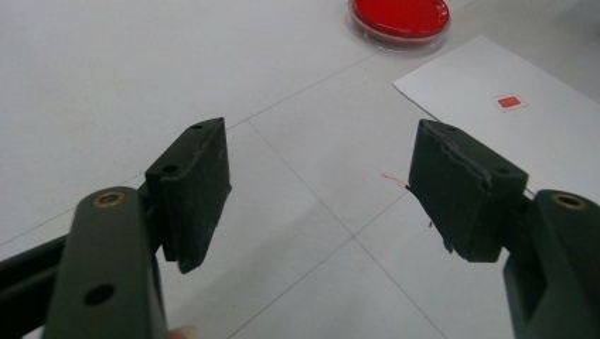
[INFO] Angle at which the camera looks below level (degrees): 57
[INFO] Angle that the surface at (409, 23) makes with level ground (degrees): 5
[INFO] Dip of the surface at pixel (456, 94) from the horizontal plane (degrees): 0
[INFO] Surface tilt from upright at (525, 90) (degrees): 90
